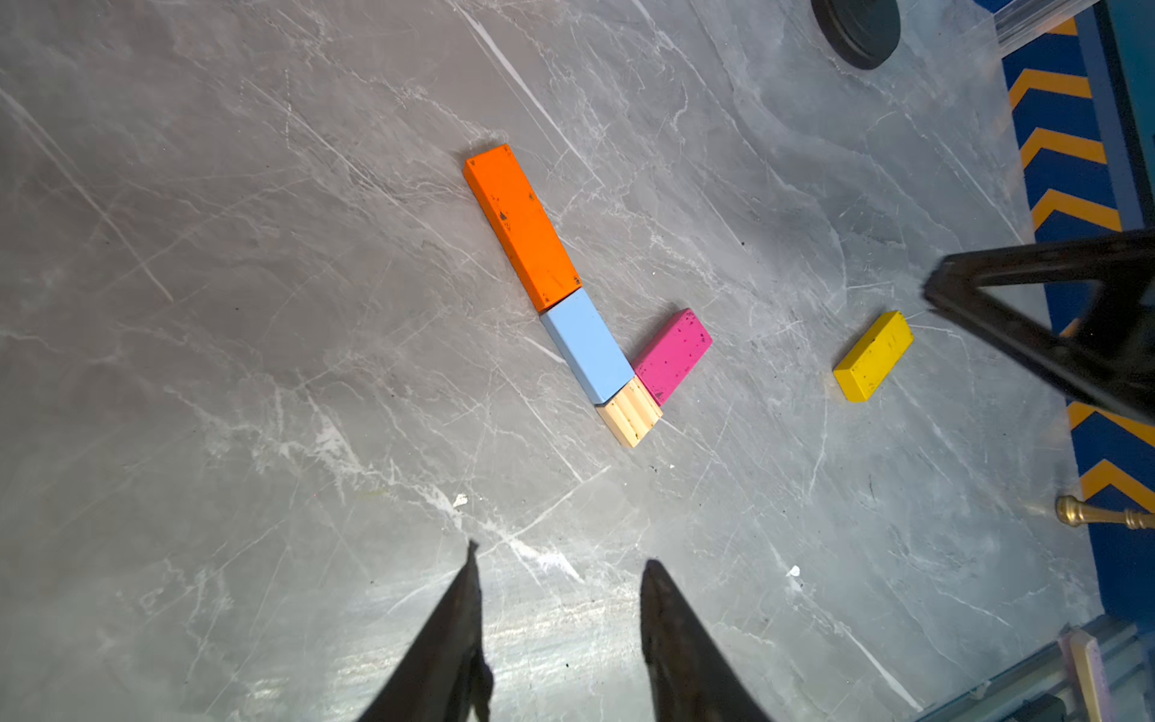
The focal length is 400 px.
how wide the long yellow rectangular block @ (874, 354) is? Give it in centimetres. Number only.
3.7
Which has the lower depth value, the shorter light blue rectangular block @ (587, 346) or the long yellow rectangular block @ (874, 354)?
shorter light blue rectangular block
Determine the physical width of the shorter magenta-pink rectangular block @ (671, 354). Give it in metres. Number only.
0.032
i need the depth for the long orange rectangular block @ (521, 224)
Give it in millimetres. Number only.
231
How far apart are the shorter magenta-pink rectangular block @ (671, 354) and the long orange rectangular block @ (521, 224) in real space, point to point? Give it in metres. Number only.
0.119
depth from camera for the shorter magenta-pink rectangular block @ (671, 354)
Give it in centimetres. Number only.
25.9
